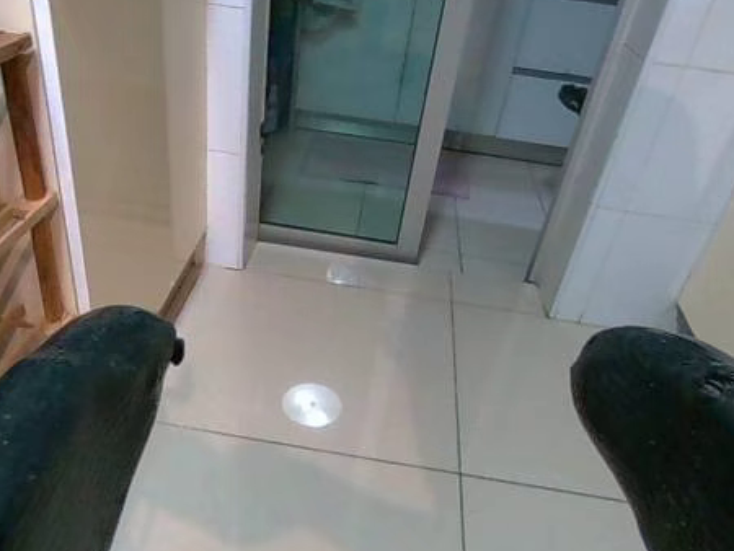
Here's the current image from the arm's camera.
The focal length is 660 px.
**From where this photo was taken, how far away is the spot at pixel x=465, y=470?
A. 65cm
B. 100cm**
B

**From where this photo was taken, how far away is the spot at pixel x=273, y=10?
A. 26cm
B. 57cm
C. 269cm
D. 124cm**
D

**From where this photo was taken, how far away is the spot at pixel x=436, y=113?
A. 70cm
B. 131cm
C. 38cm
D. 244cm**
B

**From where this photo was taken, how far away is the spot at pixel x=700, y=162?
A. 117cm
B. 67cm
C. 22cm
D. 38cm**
A

